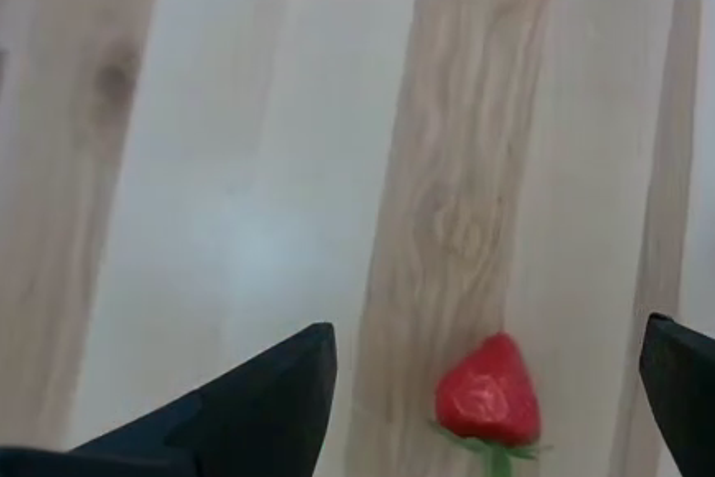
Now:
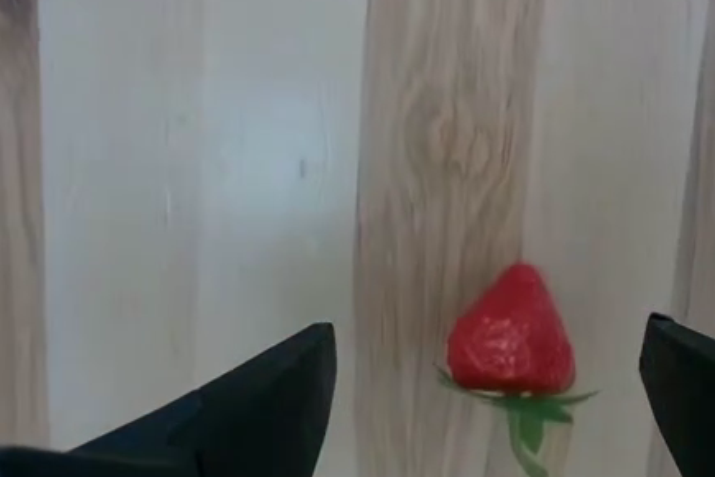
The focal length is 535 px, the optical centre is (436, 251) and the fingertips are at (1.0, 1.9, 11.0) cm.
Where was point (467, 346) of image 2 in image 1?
[453, 395]
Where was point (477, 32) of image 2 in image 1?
[479, 148]
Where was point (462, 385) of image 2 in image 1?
[446, 428]
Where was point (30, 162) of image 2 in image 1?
[100, 212]
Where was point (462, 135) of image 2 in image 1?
[461, 225]
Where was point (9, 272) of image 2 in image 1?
[61, 300]
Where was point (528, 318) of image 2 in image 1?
[505, 374]
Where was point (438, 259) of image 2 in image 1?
[432, 325]
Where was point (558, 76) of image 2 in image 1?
[539, 186]
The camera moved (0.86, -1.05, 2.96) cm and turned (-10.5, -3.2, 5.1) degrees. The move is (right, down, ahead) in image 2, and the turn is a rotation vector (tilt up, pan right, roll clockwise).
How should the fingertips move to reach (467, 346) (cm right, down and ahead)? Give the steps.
Same point in image 1: (453, 395)
Lens distortion: small
With the camera's turn undone = (453, 395) rotated by (10.5, 3.2, -5.1) degrees = (490, 291)
Parallax in y = 291 - 346 = -55 px
Pixels from centre = 291 - 251 = 40 px
Depth = (focal length * move down - pixels from centre * move ahead) / parallax = (535 * (-1.05) - 40 * 2.96) / (-55) = (-561.75 - 118.4) / (-55) = -680.15 / (-55) = 12.4 cm
Right of the camera = (x - centre x) * depth / focal length = (467 - 436) * 12.4 / 535 = 0.7 cm
Down from the camera = (y - centre y) * depth / focal length = (346 - 251) * 12.4 / 535 = 2.2 cm
Offset = (right, down, depth) - fingertips = (0.7, 2.2, 12.4) - (1.0, 1.9, 11.0) = (-0.3, 0.3, 1.4) cm
Between the fingers? maybe
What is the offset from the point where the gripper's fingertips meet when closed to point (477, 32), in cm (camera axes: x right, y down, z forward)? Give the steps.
Same point in image 1: (479, 148)
Lens distortion: small
With the camera's turn undone = (479, 148) rotated by (10.5, 3.2, -5.1) degrees = (498, 35)
Parallax in x = 498 - 477 = 21 px
Pixels from centre = 498 - 436 = 62 px
Depth = (focal length * move right - pixels from centre * move ahead) / parallax = (535 * 0.86 - 62 * 2.96) / 21 = (460.1 - 183.52) / 21 = 276.58 / 21 = 13.2 cm
Right of the camera = (x - centre x) * depth / focal length = (477 - 436) * 13.2 / 535 = 1.0 cm
Down from the camera = (y - centre y) * depth / focal length = (32 - 251) * 13.2 / 535 = -5.4 cm
Offset = (right, down, depth) - fingertips = (1.0, -5.4, 13.2) - (1.0, 1.9, 11.0) = (0.0, -7.3, 2.2) cm
Between the fingers? no
